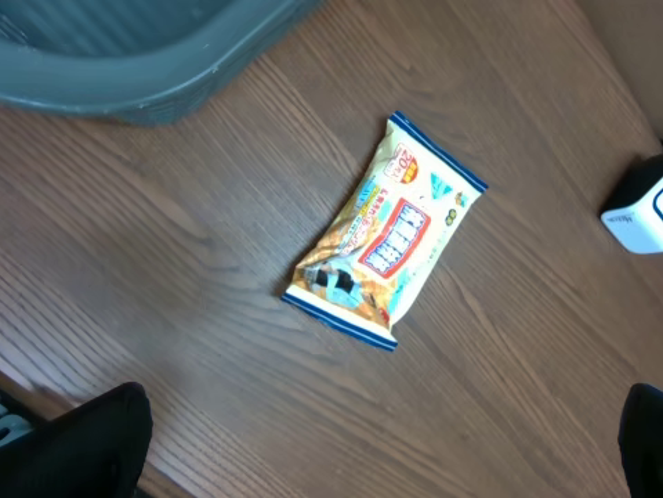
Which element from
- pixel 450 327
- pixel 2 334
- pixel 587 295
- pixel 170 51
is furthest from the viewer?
pixel 587 295

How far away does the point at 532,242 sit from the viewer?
540 mm

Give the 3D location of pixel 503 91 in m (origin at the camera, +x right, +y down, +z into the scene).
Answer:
(0.208, -0.189, 0.521)

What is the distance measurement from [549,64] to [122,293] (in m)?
0.548

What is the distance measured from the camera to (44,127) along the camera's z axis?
0.400m

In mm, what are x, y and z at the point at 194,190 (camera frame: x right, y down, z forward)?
(-126, -55, 432)

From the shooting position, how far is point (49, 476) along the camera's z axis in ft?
0.233

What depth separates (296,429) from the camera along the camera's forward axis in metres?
0.465

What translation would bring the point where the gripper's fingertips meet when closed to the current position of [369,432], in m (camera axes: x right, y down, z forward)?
(0.033, 0.166, 0.392)

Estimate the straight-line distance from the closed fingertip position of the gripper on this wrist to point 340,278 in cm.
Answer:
35.6

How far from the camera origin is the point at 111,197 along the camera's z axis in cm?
41.5

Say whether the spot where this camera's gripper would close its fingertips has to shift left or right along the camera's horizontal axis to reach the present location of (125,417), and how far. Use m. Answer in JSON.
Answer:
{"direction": "left", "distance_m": 0.048}

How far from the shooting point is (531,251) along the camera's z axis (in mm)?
539

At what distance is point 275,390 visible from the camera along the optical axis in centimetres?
45.8

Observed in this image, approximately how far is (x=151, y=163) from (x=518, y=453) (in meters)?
0.534

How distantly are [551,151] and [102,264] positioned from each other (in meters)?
0.515

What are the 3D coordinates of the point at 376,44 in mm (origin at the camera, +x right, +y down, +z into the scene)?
(49, -218, 476)

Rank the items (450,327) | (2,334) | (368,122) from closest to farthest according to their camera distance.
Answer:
(2,334), (368,122), (450,327)

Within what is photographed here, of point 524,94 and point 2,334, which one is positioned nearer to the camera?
point 2,334

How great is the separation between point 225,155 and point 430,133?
222mm

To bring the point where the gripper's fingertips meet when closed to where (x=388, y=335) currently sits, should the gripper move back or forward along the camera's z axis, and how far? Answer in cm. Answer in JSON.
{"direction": "forward", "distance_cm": 36.2}

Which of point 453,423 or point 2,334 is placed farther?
point 453,423

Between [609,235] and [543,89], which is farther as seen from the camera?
[609,235]

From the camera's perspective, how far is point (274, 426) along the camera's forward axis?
45.9 centimetres

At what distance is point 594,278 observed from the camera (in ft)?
1.869

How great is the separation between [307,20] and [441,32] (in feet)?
0.506

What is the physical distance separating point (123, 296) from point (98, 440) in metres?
0.367
